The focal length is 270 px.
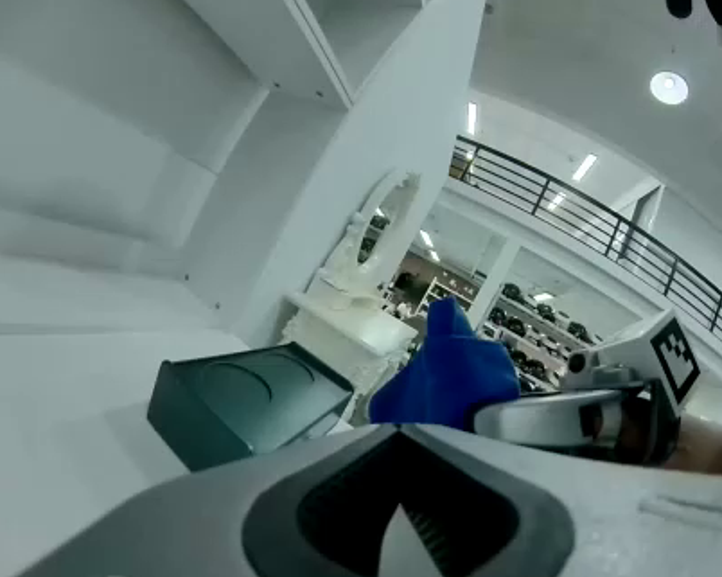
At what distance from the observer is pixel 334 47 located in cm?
48.9

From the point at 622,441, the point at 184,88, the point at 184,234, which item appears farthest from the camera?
the point at 184,234

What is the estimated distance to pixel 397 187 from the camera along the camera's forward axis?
1581mm

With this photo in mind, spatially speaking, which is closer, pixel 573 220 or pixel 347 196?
pixel 347 196

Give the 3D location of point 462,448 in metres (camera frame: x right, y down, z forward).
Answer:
(0.033, 0.054, 0.079)

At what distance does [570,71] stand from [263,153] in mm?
4611

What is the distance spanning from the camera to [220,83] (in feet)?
1.539

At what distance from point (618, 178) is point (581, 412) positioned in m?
5.476

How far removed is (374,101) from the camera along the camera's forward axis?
0.891m

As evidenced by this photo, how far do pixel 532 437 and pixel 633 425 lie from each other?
0.271ft

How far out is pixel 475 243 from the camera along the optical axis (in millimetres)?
4164

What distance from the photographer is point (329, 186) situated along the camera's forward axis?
3.231 feet

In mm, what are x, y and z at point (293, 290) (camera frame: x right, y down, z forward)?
(-287, 8, 1147)

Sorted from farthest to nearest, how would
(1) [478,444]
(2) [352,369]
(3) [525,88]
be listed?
(3) [525,88], (2) [352,369], (1) [478,444]

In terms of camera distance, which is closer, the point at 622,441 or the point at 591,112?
the point at 622,441

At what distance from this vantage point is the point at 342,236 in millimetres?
1248

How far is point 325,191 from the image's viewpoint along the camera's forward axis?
98.6cm

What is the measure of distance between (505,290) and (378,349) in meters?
3.202

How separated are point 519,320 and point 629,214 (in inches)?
118.28

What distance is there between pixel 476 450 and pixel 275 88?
71.7 centimetres

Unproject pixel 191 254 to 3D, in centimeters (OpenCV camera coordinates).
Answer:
(-39.8, -8.0, 59.0)

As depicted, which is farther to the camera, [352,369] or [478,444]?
[352,369]

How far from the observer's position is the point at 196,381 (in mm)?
258
